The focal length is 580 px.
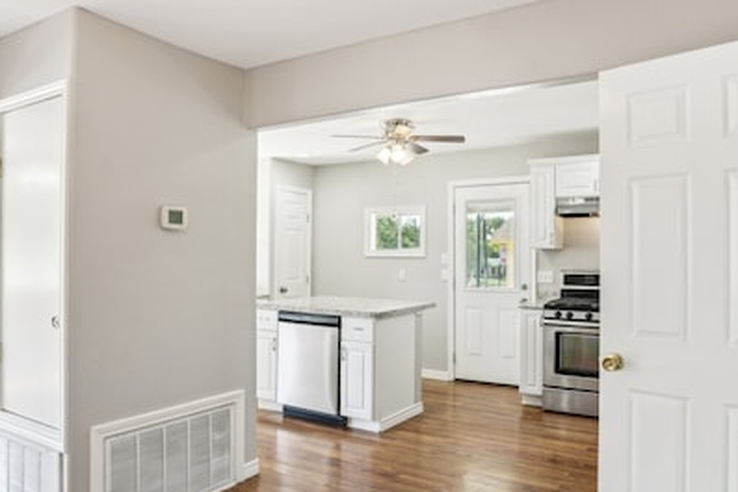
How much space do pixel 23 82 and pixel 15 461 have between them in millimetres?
1878

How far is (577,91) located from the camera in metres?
4.03

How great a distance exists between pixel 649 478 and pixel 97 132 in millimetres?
2764

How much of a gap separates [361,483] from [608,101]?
8.16 ft

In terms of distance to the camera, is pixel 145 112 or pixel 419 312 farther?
pixel 419 312

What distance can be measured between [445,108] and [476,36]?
1882 mm

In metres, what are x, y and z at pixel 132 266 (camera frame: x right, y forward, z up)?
(-1.16, 2.89, -0.10)

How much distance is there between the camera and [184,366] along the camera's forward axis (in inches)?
124

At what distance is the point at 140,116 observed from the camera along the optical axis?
9.61ft

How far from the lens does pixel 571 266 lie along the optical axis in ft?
18.5

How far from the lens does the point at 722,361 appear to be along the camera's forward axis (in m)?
1.94

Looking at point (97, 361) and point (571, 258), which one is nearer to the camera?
point (97, 361)

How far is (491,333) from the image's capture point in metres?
6.02

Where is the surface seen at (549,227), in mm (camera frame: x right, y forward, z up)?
(1723, 5476, 176)

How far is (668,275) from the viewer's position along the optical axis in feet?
6.77

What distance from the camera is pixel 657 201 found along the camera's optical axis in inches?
82.2

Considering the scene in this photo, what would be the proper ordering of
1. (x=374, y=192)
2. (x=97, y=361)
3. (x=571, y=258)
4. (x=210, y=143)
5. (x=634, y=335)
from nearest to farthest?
(x=634, y=335), (x=97, y=361), (x=210, y=143), (x=571, y=258), (x=374, y=192)

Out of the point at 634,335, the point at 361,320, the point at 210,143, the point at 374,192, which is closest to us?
the point at 634,335

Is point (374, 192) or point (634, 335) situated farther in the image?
point (374, 192)

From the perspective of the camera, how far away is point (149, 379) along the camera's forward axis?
2.96 meters

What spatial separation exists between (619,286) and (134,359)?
227 centimetres

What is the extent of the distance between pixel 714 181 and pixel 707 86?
0.33m

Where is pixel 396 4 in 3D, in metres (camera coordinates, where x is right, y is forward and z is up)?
(0.13, 2.58, 1.08)
